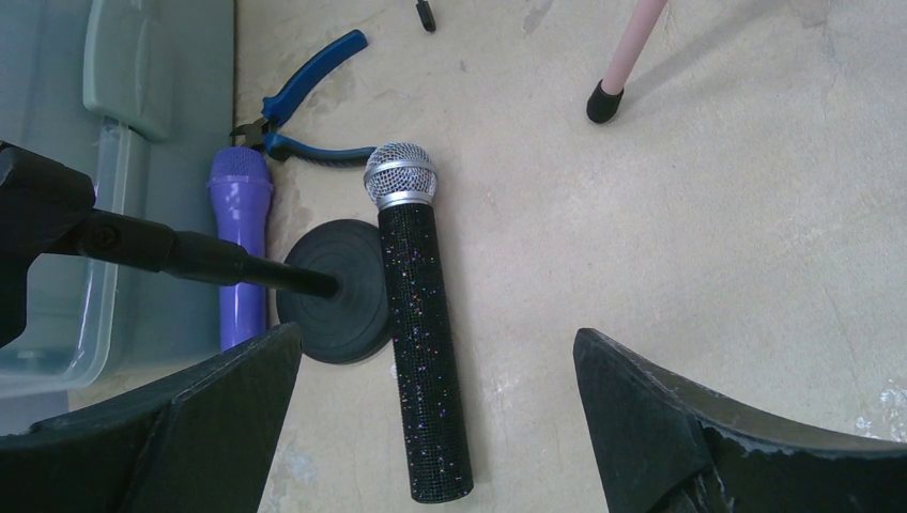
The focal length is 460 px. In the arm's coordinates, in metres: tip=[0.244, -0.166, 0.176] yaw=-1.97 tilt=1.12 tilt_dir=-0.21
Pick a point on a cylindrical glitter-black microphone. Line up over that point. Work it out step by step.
Cylindrical glitter-black microphone: at (401, 179)
Going straight down, the gripper lands at: (538, 356)
Error right in the image ≈ -0.077 m
Error up in the image ≈ 0.112 m
Image right, in the arm's axes = (cos(yaw), sin(yaw)) = (cos(-1.97), sin(-1.97)) = (-0.389, -0.921)
Image up, in the arm's axes = (-sin(yaw), cos(yaw)) = (0.921, -0.389)
Move = error right × image right + error up × image up = -0.077 × (-0.389, -0.921) + 0.112 × (0.921, -0.389) = (0.133, 0.027) m
New position = tip + move = (0.244, -0.166) + (0.133, 0.027) = (0.377, -0.139) m
Distance to move = √(0.133² + 0.027²) = 0.136 m
Lined up already (within 0.02 m)? 0.136 ≥ 0.02, so no
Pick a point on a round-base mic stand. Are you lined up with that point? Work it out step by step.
Round-base mic stand: at (328, 280)
Going straight down, the gripper lands at: (538, 356)
Error right in the image ≈ -0.143 m
Error up in the image ≈ 0.053 m
Image right, in the arm's axes = (cos(yaw), sin(yaw)) = (cos(-1.97), sin(-1.97)) = (-0.389, -0.921)
Image up, in the arm's axes = (-sin(yaw), cos(yaw)) = (0.921, -0.389)
Move = error right × image right + error up × image up = -0.143 × (-0.389, -0.921) + 0.053 × (0.921, -0.389) = (0.104, 0.111) m
New position = tip + move = (0.244, -0.166) + (0.104, 0.111) = (0.348, -0.055) m
Distance to move = √(0.104² + 0.111²) = 0.152 m
Lined up (within 0.02 m)? 0.152 ≥ 0.02, so no
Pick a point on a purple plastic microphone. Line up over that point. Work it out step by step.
Purple plastic microphone: at (241, 187)
Going straight down, the gripper lands at: (538, 356)
Error right in the image ≈ -0.218 m
Error up in the image ≈ 0.127 m
Image right, in the arm's axes = (cos(yaw), sin(yaw)) = (cos(-1.97), sin(-1.97)) = (-0.389, -0.921)
Image up, in the arm's axes = (-sin(yaw), cos(yaw)) = (0.921, -0.389)
Move = error right × image right + error up × image up = -0.218 × (-0.389, -0.921) + 0.127 × (0.921, -0.389) = (0.202, 0.151) m
New position = tip + move = (0.244, -0.166) + (0.202, 0.151) = (0.446, -0.015) m
Distance to move = √(0.202² + 0.151²) = 0.252 m
Lined up already (within 0.02 m)? 0.252 ≥ 0.02, so no
